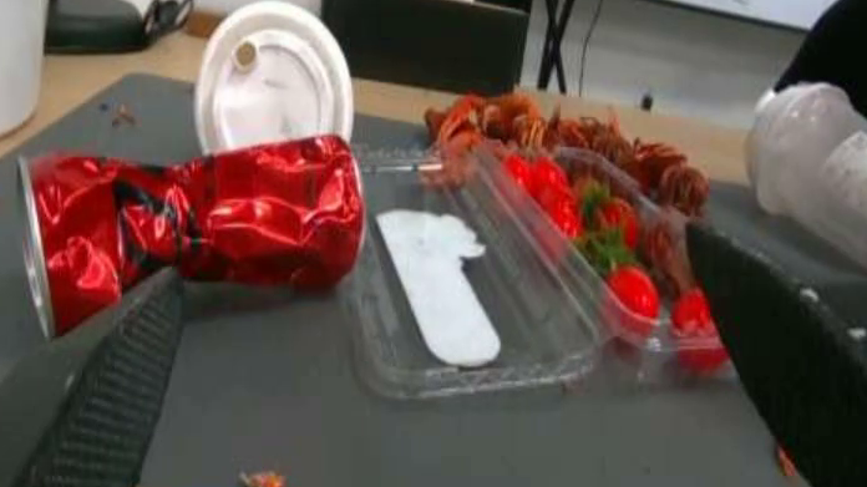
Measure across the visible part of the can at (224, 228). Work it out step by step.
Real size ≈ 12.9 cm
Edge pixels: (25, 249), (364, 215)
Apparent size = √((364 − 25)² + (249 − 215)²) = 341 px
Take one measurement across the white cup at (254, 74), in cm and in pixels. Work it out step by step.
Real size ≈ 8.1 cm
Edge pixels: (196, 80), (346, 67)
Apparent size = √((346 − 196)² + (80 − 67)²) = 151 px
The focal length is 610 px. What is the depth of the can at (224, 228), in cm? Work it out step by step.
Distance = focal length × real size / apparent size = 610 × 12.9 / 341 = 23.1 cm
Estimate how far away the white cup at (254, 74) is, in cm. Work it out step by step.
Distance = focal length × real size / apparent size = 610 × 8.1 / 151 = 32.7 cm
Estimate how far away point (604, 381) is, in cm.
26.1
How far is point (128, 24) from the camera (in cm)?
59.4
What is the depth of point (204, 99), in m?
0.326
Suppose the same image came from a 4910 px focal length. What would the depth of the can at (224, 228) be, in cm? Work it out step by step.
Distance = focal length × real size / apparent size = 4910 × 12.9 / 341 = 185.7 cm
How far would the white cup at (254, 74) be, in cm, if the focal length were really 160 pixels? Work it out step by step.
Distance = focal length × real size / apparent size = 160 × 8.1 / 151 = 8.6 cm
